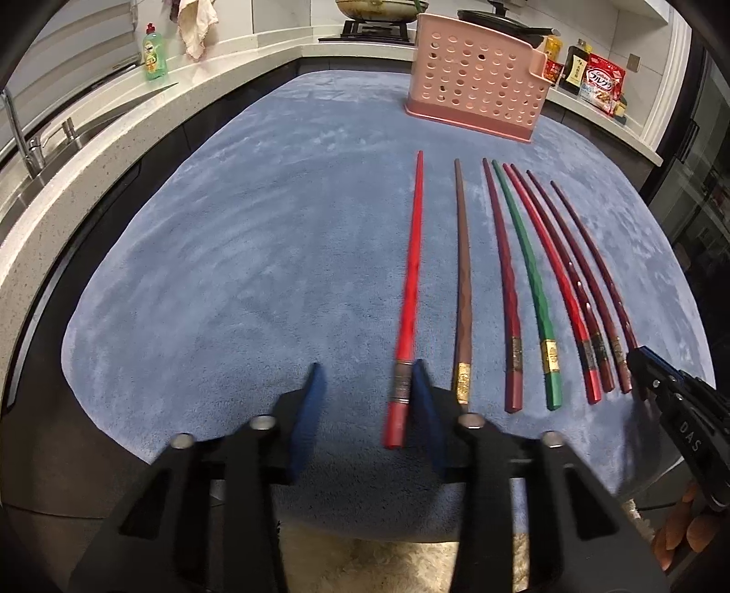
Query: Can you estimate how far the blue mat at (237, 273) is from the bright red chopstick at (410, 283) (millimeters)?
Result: about 99 millimeters
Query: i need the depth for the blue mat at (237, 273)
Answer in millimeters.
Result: about 151 millimeters
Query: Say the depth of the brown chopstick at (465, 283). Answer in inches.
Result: about 6.0 inches
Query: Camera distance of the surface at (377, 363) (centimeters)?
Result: about 12.8 centimeters
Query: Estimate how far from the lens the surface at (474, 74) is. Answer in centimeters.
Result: about 23.9 centimeters
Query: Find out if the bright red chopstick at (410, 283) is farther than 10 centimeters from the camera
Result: yes
